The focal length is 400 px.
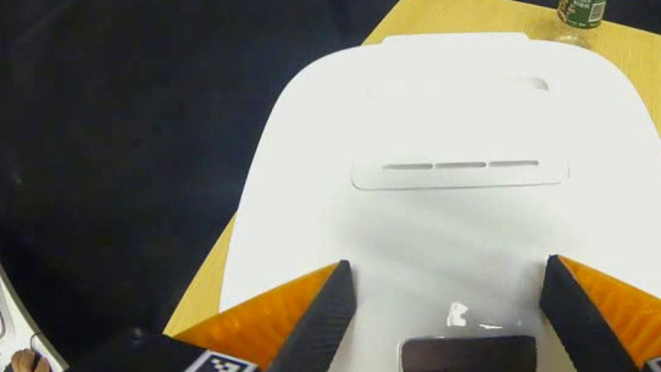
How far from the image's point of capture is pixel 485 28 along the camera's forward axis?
1.406 feet

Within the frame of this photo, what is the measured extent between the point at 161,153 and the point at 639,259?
75.5 centimetres

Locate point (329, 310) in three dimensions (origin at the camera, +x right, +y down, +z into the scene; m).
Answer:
(-0.003, 0.054, 0.143)

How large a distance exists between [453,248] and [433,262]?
0.039 feet

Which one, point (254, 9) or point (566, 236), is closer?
point (566, 236)

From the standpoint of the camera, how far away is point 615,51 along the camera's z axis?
356 mm

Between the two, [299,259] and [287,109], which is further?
[287,109]

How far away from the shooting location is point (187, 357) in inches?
3.67

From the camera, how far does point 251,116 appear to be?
789 mm

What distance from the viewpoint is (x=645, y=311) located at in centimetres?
9.0

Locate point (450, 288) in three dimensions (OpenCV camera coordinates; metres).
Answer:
(0.050, 0.053, 0.163)

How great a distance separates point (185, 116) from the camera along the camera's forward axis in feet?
2.298

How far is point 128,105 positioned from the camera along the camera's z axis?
0.611m

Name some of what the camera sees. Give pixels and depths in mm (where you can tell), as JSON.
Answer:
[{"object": "white rice cooker", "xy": [464, 159]}, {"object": "dark button panel", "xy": [467, 357], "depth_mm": 145}]

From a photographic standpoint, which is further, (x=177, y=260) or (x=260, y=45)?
(x=177, y=260)

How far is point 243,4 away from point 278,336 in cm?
65.6

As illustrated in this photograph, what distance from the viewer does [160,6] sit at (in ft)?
1.737

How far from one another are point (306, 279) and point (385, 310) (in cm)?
4.0
